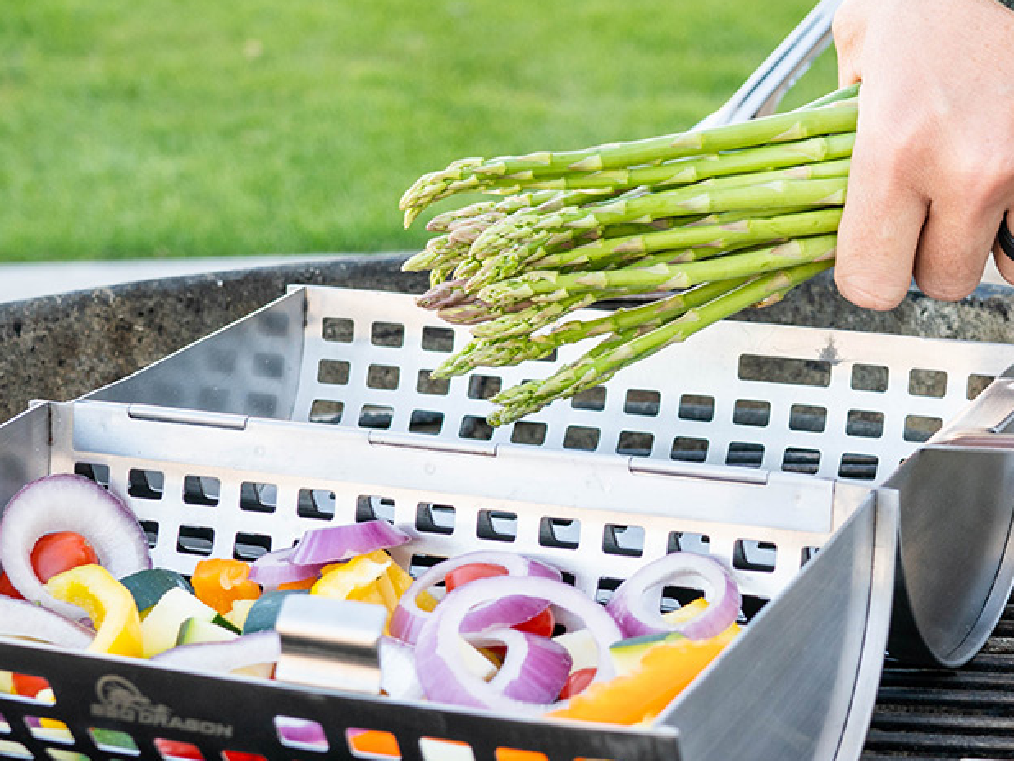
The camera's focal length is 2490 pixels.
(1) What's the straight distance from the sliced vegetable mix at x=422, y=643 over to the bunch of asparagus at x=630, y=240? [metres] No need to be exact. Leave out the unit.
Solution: 0.17
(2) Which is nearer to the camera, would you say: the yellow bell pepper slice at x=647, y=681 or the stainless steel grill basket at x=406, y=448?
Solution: yellow bell pepper slice
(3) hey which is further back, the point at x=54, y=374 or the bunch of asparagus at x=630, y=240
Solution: point at x=54, y=374
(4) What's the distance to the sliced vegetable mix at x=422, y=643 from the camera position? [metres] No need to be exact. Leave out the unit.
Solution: 0.64
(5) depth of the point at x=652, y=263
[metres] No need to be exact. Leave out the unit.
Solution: 0.76
